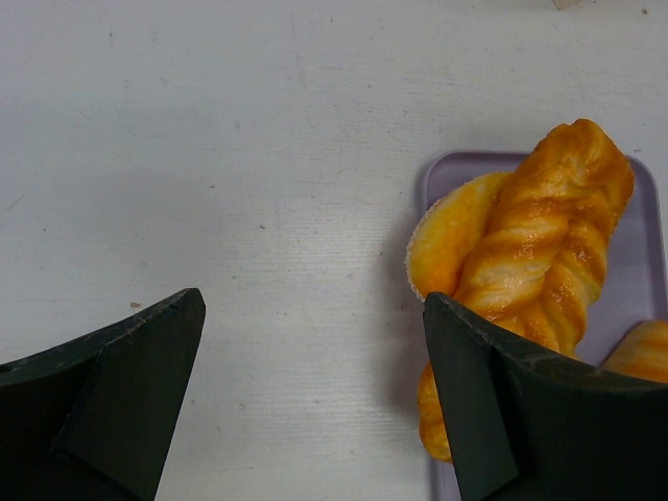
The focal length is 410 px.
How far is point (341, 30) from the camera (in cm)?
33.4
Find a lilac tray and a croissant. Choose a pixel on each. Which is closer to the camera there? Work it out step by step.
Lilac tray: pixel (634, 297), depth ~ 35.8 cm
Croissant: pixel (525, 261), depth ~ 24.2 cm
Comparison: 24.2 < 35.8
Closer: croissant
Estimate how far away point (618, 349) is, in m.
0.344
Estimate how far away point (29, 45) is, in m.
0.291
